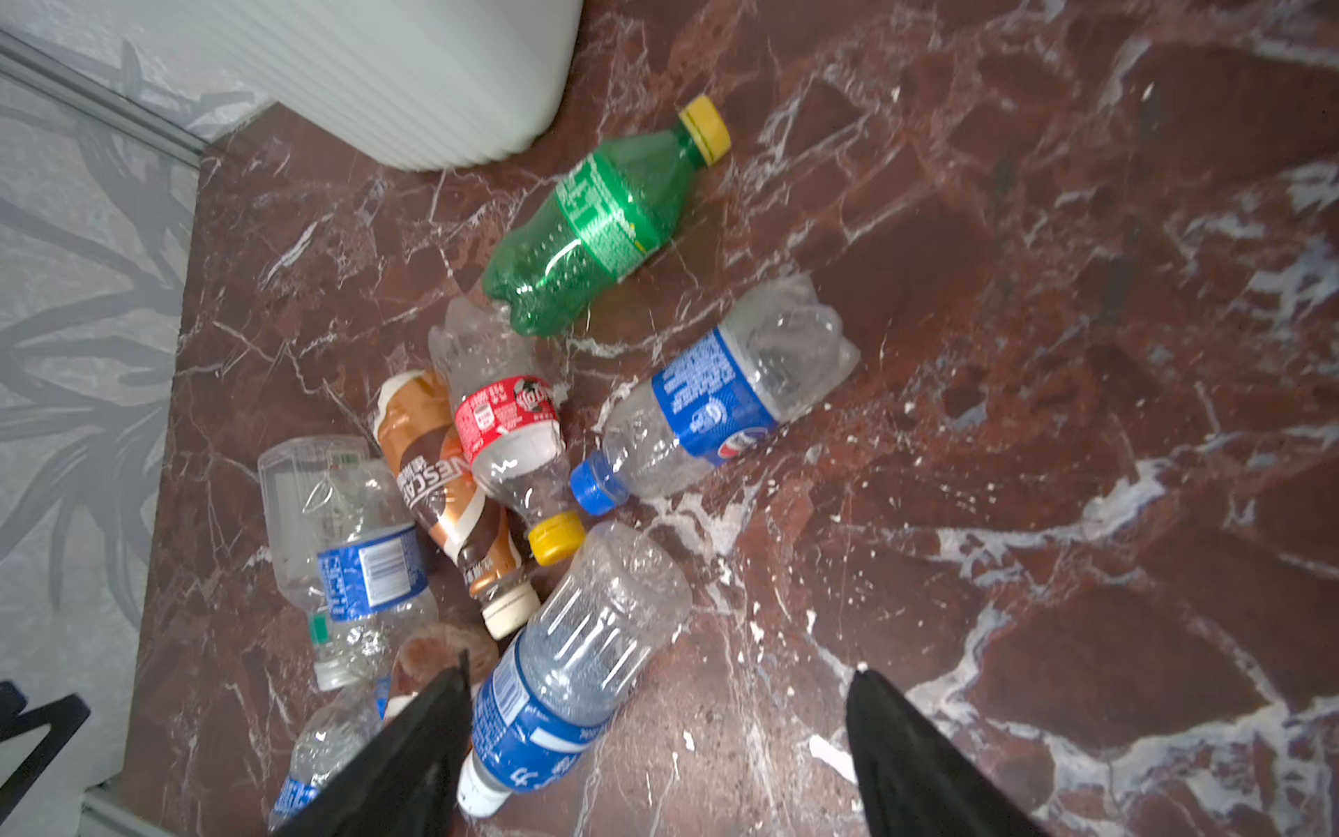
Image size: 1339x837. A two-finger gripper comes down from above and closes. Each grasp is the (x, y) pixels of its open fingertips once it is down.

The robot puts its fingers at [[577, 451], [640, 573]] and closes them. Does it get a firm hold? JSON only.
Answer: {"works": false, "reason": "off_balance"}

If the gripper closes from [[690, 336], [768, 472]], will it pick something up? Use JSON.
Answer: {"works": true}

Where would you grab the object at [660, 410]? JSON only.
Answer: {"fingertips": [[663, 361], [750, 477]]}

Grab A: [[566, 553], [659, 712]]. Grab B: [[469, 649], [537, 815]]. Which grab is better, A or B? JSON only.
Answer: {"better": "A", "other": "slips"}

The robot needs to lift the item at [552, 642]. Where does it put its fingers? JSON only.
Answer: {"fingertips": [[538, 591], [639, 720]]}

